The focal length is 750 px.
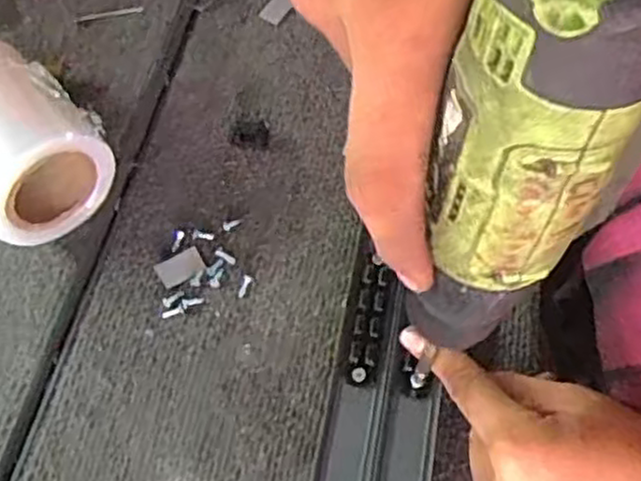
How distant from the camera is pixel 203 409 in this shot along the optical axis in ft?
1.296

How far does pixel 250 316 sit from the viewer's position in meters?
0.423

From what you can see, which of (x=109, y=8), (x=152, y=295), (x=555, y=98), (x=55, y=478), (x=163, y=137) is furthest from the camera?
(x=109, y=8)

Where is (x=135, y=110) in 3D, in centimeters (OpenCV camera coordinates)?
(-12.3, -8.6, 49.2)

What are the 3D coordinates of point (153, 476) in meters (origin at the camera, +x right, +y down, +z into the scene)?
(-0.085, 0.120, 0.378)

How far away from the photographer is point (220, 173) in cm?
46.8

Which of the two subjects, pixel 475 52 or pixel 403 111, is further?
pixel 403 111

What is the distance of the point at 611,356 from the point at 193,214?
24.5 cm

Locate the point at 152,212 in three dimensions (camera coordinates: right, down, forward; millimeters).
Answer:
(-102, -17, 451)

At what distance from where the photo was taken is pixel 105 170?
42.6cm

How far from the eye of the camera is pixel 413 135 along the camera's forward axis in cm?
21.0

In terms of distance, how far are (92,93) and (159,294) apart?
0.521 ft

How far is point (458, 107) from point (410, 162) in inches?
0.91

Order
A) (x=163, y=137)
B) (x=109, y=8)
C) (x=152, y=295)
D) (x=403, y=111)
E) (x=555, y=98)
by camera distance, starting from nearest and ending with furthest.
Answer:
1. (x=555, y=98)
2. (x=403, y=111)
3. (x=152, y=295)
4. (x=163, y=137)
5. (x=109, y=8)

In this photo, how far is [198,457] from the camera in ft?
1.256

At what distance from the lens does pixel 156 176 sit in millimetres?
466

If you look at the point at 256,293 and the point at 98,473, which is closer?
the point at 98,473

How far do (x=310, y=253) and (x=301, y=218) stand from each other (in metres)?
0.024

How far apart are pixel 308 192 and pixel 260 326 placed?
0.093 metres

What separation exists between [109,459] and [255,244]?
0.476ft

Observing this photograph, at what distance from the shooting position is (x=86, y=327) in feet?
1.359

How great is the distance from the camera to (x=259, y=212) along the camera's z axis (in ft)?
1.491

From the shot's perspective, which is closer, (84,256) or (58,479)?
(58,479)
